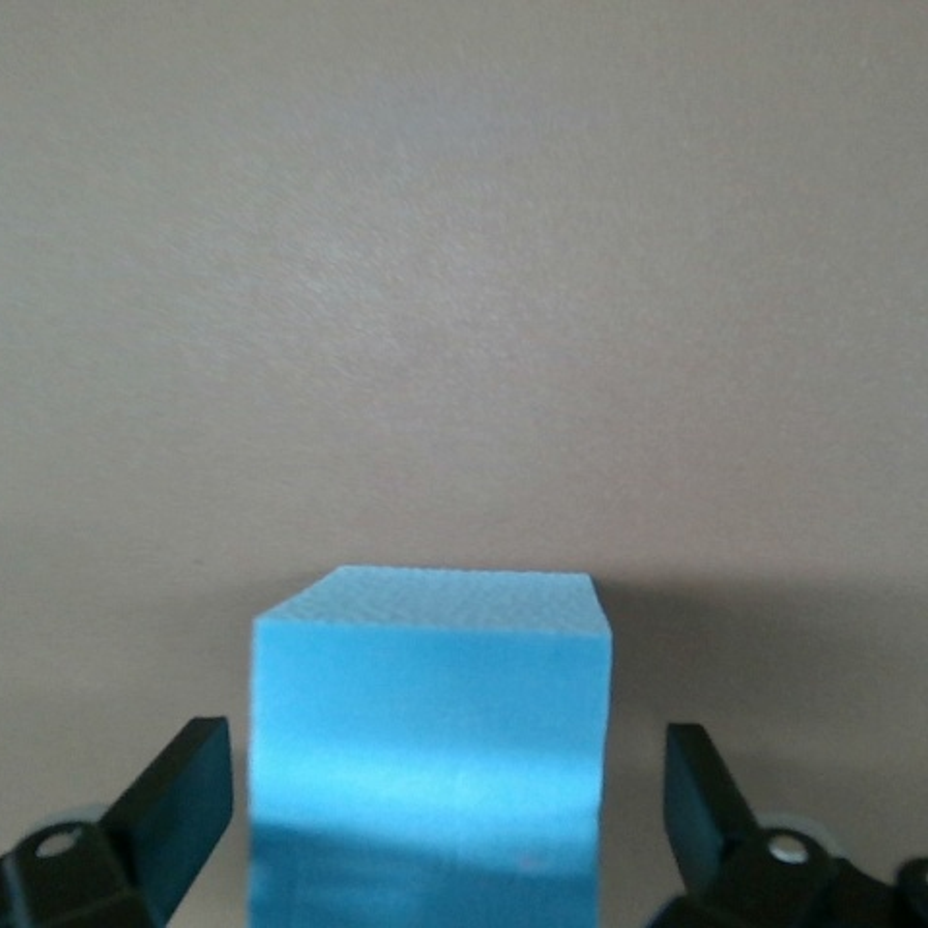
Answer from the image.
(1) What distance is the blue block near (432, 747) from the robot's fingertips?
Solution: about 4.2 centimetres
